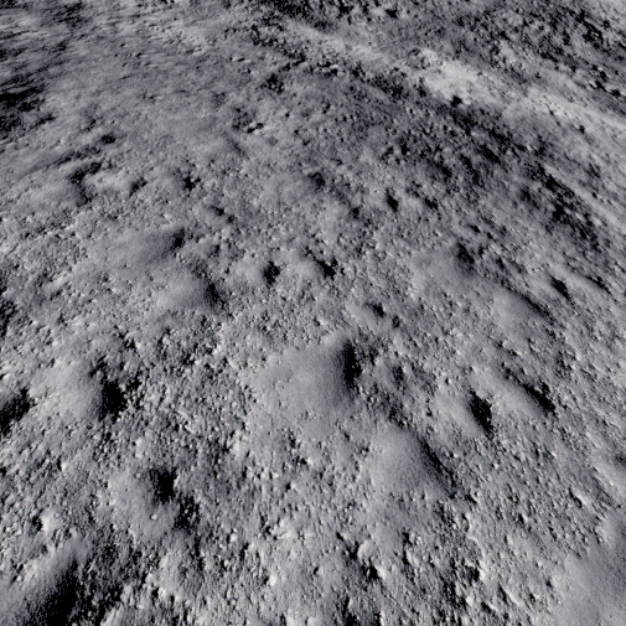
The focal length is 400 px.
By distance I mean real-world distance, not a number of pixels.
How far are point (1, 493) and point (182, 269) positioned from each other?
3.95 m

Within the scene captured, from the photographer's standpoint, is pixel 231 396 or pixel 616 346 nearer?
pixel 231 396

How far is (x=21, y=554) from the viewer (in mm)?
3673

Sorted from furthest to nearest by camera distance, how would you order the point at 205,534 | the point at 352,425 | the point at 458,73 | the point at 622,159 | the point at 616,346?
the point at 458,73
the point at 622,159
the point at 616,346
the point at 352,425
the point at 205,534

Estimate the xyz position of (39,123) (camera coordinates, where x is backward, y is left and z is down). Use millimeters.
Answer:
(-10342, 6910, -4791)

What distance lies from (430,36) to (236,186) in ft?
68.0

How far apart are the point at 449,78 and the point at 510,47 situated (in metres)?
8.67

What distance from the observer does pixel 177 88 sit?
13122 millimetres

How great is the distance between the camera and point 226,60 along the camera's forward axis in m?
15.9

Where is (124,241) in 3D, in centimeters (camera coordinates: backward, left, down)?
(-735, 341, -130)

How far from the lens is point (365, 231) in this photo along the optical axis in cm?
856

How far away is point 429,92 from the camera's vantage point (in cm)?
1623

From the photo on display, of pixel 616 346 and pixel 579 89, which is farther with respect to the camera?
pixel 579 89

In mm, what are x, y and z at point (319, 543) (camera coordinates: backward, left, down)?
(-3987, -67, 2325)

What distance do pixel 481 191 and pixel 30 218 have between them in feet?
34.2

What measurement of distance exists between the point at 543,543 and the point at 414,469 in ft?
4.99

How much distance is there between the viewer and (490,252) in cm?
851

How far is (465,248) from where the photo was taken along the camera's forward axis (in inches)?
335

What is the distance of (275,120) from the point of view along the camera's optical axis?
40.5ft

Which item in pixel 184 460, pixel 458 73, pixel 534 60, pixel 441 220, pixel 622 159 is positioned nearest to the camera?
pixel 184 460

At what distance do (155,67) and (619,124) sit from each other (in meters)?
19.0

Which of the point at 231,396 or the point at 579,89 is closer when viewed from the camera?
the point at 231,396

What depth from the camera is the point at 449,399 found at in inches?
217
